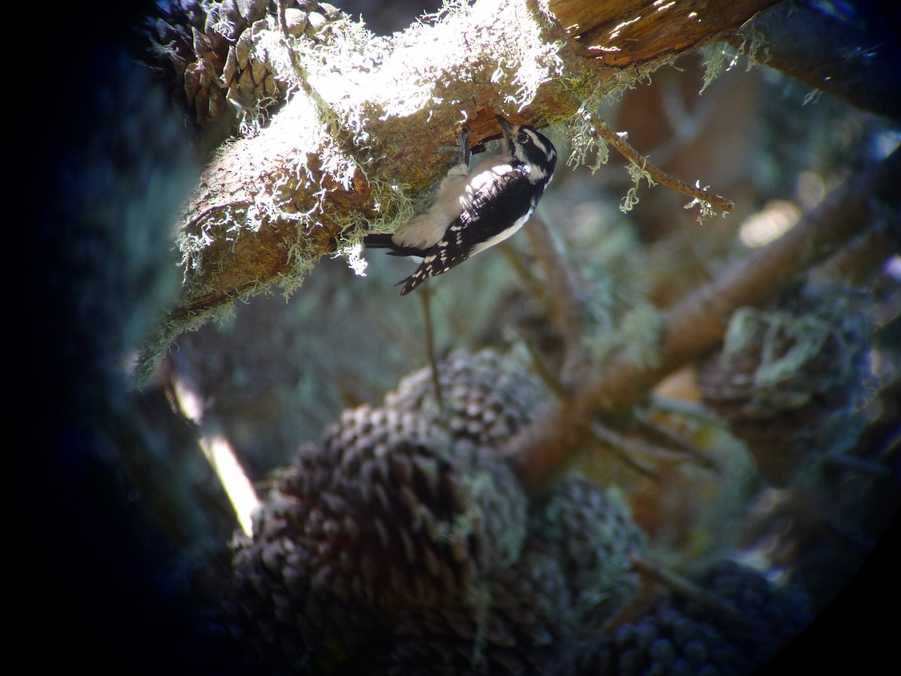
Teleop here, how wide is the downy woodpecker at <474, 203> so I can set the jaws?
Close to 2.2 in.
What is the distance between the camera and the downy woodpecker at <474, 203>?
That's 13.4 in.
